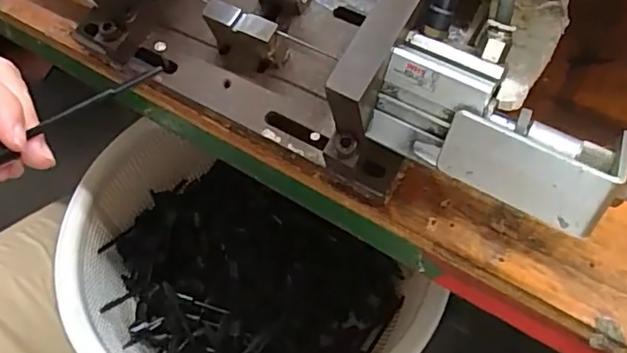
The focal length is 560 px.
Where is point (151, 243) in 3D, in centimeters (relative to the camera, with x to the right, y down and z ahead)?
(-15.9, 6.5, 56.7)

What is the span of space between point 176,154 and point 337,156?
376 mm

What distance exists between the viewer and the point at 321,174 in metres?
0.344

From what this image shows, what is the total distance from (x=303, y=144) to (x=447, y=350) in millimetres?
808

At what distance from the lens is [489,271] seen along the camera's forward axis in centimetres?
31.3

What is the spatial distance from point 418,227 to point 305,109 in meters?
0.097

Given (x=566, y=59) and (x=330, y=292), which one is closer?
(x=566, y=59)

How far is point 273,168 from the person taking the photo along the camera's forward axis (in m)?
0.368

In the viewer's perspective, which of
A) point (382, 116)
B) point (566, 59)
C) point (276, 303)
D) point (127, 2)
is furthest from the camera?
point (276, 303)

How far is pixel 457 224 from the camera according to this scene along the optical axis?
327 millimetres

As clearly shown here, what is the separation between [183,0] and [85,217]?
0.262 m

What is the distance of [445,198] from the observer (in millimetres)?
336

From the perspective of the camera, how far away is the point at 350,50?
0.881 feet

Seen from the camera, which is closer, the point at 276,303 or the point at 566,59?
the point at 566,59

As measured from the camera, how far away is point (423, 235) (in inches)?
12.78

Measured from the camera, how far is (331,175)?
0.340m

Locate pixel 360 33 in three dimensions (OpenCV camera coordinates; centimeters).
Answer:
(2.4, -7.1, 26.8)

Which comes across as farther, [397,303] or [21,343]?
[397,303]

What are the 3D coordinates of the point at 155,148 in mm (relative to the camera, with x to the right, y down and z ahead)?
(-174, -33, 620)

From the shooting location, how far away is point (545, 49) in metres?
0.348

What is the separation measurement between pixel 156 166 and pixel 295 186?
0.307 metres

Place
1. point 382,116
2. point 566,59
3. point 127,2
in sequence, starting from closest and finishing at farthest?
point 382,116, point 127,2, point 566,59

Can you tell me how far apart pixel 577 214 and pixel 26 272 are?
44.3 centimetres
